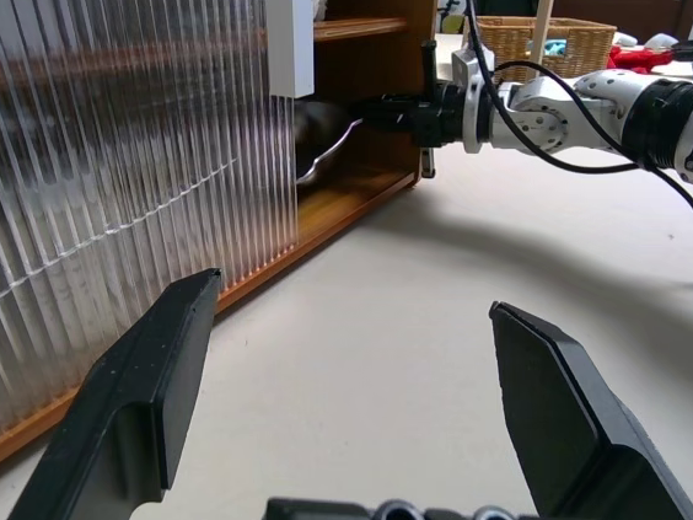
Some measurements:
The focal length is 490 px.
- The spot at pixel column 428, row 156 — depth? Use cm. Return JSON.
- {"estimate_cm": 46.7}
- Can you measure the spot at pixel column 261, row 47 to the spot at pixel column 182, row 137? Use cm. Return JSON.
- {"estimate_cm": 7.1}
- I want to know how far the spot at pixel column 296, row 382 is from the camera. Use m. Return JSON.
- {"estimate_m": 0.255}
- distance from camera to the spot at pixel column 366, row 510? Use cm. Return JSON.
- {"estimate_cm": 6.0}
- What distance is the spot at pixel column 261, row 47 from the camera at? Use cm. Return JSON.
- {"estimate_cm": 26.5}
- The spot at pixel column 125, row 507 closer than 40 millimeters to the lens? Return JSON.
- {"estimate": false}
